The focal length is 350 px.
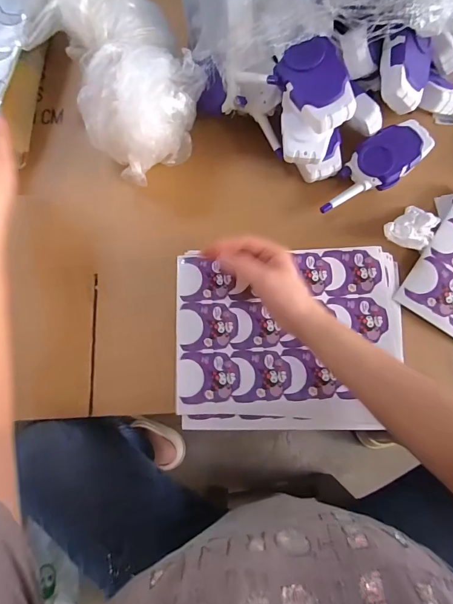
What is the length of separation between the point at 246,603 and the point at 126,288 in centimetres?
34.9

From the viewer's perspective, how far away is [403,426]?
12.53 inches

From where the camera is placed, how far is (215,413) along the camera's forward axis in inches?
15.86

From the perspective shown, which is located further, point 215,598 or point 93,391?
point 93,391

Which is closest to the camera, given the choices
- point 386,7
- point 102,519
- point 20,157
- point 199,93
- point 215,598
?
point 215,598

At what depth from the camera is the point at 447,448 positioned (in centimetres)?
29.4

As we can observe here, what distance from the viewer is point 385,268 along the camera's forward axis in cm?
43.3

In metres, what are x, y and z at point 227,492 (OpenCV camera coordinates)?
(0.002, 0.417, 0.765)

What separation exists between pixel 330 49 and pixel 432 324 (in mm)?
332

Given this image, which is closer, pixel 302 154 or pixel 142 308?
pixel 302 154

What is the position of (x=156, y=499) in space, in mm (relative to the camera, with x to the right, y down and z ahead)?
(-88, 246, 437)

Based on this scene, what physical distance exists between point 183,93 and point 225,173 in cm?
10.9

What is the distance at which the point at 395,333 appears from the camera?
0.42 m

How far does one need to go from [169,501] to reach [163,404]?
4.86 inches

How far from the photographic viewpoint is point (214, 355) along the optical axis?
417 mm

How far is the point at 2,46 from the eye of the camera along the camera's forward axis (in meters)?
0.47

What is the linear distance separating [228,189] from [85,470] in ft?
1.28

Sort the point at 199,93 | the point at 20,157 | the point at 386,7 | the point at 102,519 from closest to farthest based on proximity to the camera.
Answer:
the point at 386,7, the point at 102,519, the point at 199,93, the point at 20,157

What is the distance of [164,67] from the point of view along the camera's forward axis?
0.39m

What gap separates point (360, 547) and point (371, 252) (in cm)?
32.3

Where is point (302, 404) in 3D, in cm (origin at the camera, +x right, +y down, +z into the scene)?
(8.8, 11.9, 40.2)

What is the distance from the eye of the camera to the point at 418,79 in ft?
1.34
